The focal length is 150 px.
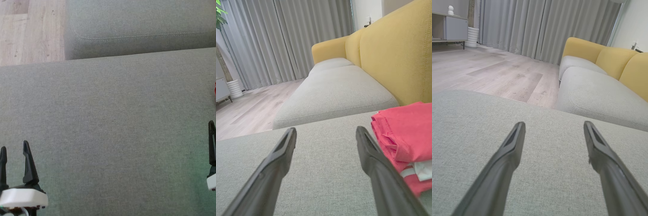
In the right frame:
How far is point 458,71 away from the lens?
1.636 m

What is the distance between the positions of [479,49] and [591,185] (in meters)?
3.239

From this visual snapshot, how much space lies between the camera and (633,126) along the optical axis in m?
0.572

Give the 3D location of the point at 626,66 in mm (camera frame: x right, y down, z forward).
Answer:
(890, -434, 1442)

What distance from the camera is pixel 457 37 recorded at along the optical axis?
2.391 metres

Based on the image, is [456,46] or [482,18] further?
[482,18]

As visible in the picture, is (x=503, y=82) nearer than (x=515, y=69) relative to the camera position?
Yes

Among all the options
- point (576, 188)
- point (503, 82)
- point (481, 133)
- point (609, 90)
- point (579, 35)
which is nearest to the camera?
point (576, 188)

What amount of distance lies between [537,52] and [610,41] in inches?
64.89

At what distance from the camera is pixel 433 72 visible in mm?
1449

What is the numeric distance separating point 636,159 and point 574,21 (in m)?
3.569

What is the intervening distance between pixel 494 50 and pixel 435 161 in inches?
137.10

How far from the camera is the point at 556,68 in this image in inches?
121.71

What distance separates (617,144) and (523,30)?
3629mm

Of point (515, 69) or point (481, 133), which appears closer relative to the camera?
point (481, 133)

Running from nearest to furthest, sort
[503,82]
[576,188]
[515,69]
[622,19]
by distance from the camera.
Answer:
[576,188], [503,82], [515,69], [622,19]

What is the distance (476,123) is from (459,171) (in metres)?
0.111

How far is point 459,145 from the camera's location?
0.750 feet

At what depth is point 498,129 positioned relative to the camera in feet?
0.921

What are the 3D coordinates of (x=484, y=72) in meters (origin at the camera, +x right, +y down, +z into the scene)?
(-0.639, -0.415, 1.787)

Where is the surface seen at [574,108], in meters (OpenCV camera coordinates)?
(0.143, 0.003, 0.608)

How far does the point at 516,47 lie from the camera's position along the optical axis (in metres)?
3.555

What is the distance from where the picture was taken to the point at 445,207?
151 mm
